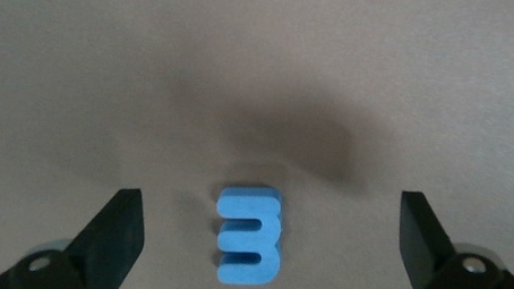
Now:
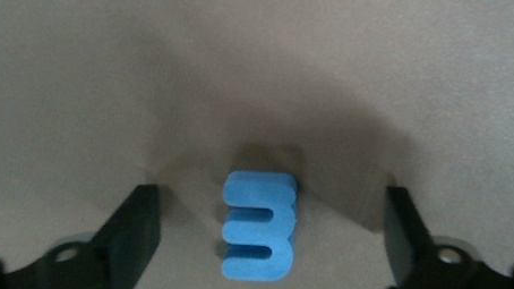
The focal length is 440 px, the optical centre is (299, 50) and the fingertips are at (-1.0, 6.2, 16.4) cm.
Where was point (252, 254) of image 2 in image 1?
[244, 260]
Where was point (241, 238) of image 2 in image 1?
[234, 246]
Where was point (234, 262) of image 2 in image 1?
[229, 268]
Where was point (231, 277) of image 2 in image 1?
[226, 282]
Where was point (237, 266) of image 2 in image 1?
[231, 272]
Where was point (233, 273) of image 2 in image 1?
[228, 279]
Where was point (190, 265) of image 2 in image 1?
[189, 274]
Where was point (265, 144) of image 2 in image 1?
[253, 162]
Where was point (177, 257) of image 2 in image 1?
[177, 267]
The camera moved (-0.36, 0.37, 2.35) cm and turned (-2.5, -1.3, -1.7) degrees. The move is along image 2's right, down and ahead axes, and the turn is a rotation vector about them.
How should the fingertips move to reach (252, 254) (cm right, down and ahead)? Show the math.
In image 1: (244, 260)
Lens distortion: small
Corrected for the turn = (244, 260) rotated by (2.5, 1.3, 1.7) degrees = (249, 235)
Parallax in y = 235 - 254 = -19 px
Pixels from centre = 235 - 50 = 185 px
Depth = (focal length * move down - pixels from centre * move ahead) / parallax = (440 * 0.37 - 185 * 2.35) / (-19) = (162.8 - 434.75) / (-19) = -271.95 / (-19) = 14.3 cm
Right of the camera = (x - centre x) * depth / focal length = (252 - 299) * 14.3 / 440 = -1.5 cm
Down from the camera = (y - centre y) * depth / focal length = (254 - 50) * 14.3 / 440 = 6.6 cm
From the fingertips = (right, down, depth) - fingertips = (-1.5, 6.6, 14.3) - (-1.0, 6.2, 16.4) = (-0.5, 0.4, -2.1) cm
Between the fingers? yes
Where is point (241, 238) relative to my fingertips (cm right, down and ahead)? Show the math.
In image 1: (234, 246)
Lens distortion: small
Corrected for the turn = (234, 246) rotated by (2.5, 1.3, 1.7) degrees = (240, 221)
Parallax in y = 221 - 238 = -17 px
Pixels from centre = 221 - 50 = 171 px
Depth = (focal length * move down - pixels from centre * move ahead) / parallax = (440 * 0.37 - 171 * 2.35) / (-17) = (162.8 - 401.85) / (-17) = -239.05 / (-17) = 14.1 cm
Right of the camera = (x - centre x) * depth / focal length = (241 - 299) * 14.1 / 440 = -1.9 cm
Down from the camera = (y - centre y) * depth / focal length = (238 - 50) * 14.1 / 440 = 6.0 cm
From the fingertips = (right, down, depth) - fingertips = (-1.9, 6.0, 14.1) - (-1.0, 6.2, 16.4) = (-0.9, -0.2, -2.3) cm
Between the fingers? yes
